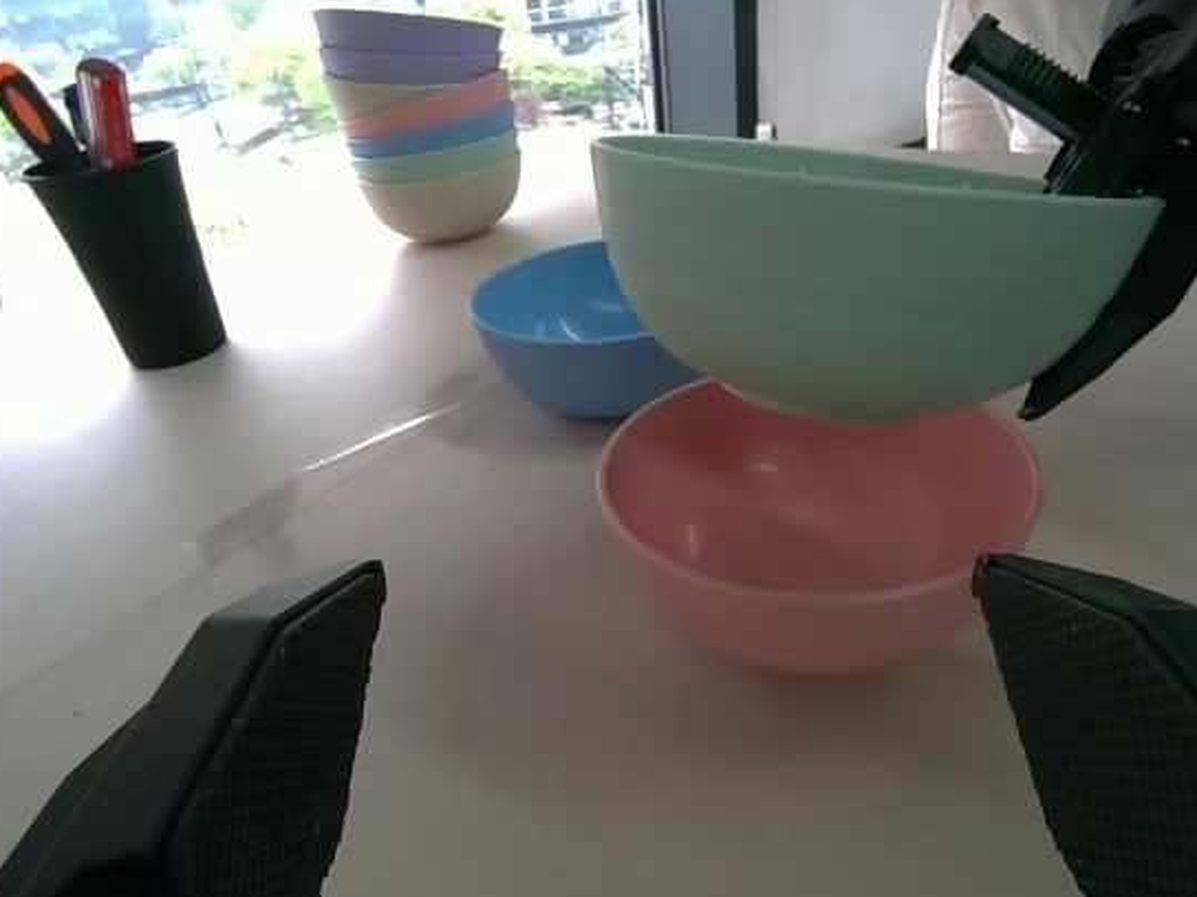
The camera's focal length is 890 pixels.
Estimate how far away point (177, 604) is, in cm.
33.2
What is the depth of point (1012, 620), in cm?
9.7
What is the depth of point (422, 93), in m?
0.57
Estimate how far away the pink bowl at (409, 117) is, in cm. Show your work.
True size ≈ 11.4 cm
Endpoints: (350, 138), (507, 85)
Size in pixels = √((507 − 350)² + (138 − 85)²) = 166 px
Depth = focal length × true size ÷ size in pixels = 890 × 11.4 ÷ 166 = 61.1 cm
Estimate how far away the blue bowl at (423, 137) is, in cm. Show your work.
True size ≈ 11.5 cm
Endpoints: (353, 156), (513, 115)
Size in pixels = √((513 − 353)² + (156 − 115)²) = 165 px
Depth = focal length × true size ÷ size in pixels = 890 × 11.5 ÷ 165 = 62.0 cm
